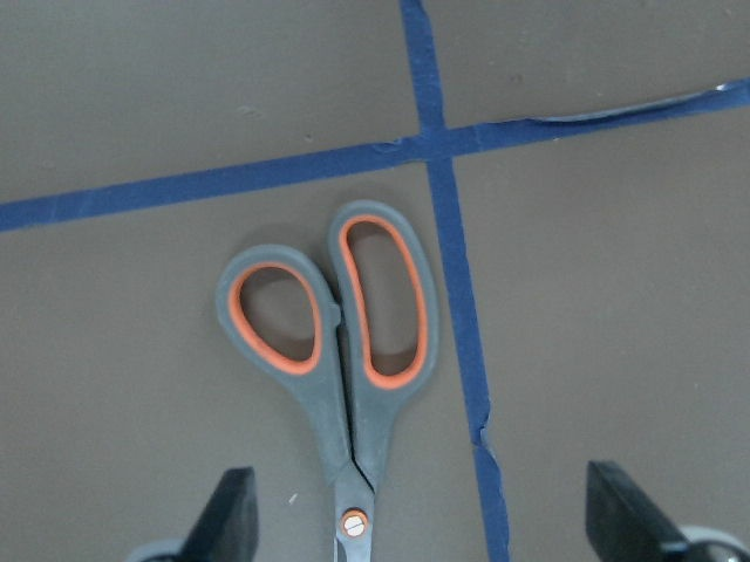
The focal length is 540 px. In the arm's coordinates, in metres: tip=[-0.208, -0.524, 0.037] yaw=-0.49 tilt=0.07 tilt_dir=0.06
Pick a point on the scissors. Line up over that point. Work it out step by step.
Scissors: pixel (353, 409)
Going straight down, the gripper lands at: (401, 422)
Offset right in the picture: about -0.018 m
Offset up in the picture: about 0.006 m
Picture right, in the arm's axes = (cos(yaw), sin(yaw)) = (cos(-0.49), sin(-0.49)) = (0.882, -0.471)
Picture up, in the arm's axes = (-sin(yaw), cos(yaw)) = (0.471, 0.882)
Move = offset right * picture right + offset up * picture up = -0.018 * (0.882, -0.471) + 0.006 * (0.471, 0.882) = (-0.013, 0.014) m
Goal = tip + move = (-0.208, -0.524) + (-0.013, 0.014) = (-0.221, -0.510) m
Distance to move = sqrt((-0.013)^2 + 0.014^2) = 0.019 m
Lined up before the move (within 0.02 m)? 0.019 < 0.02, so yes
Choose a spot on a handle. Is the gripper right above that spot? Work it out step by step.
Handle: pixel (379, 397)
Going straight down, the gripper lands at: (401, 422)
Offset right in the picture: about -0.008 m
Offset up in the picture: about 0.011 m
Picture right, in the arm's axes = (cos(yaw), sin(yaw)) = (cos(-0.49), sin(-0.49)) = (0.882, -0.471)
Picture up, in the arm's axes = (-sin(yaw), cos(yaw)) = (0.471, 0.882)
Move = offset right * picture right + offset up * picture up = -0.008 * (0.882, -0.471) + 0.011 * (0.471, 0.882) = (-0.002, 0.013) m
Goal = tip + move = (-0.208, -0.524) + (-0.002, 0.013) = (-0.210, -0.511) m
Distance to move = sqrt((-0.002)^2 + 0.013^2) = 0.013 m
Lined up (within 0.02 m)? 0.013 < 0.02, so yes
